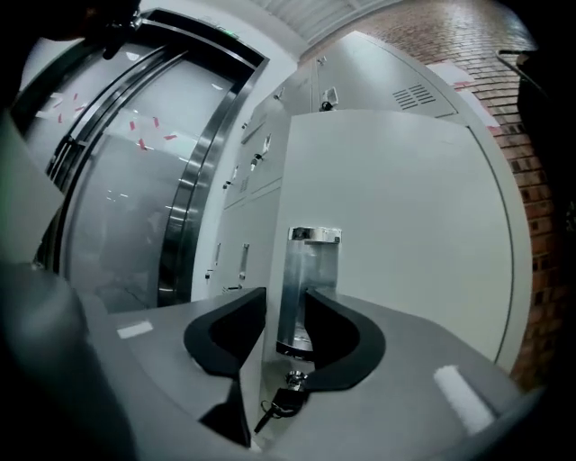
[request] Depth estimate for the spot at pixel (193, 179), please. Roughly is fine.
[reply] It's roughly 76 cm from the lens.
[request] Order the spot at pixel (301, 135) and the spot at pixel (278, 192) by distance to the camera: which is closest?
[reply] The spot at pixel (301, 135), it seems.
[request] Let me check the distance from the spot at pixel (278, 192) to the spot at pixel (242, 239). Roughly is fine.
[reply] Close to 20 cm.
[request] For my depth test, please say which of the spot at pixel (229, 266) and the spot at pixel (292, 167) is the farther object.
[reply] My answer is the spot at pixel (229, 266).
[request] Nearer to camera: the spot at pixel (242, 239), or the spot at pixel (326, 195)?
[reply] That's the spot at pixel (326, 195).
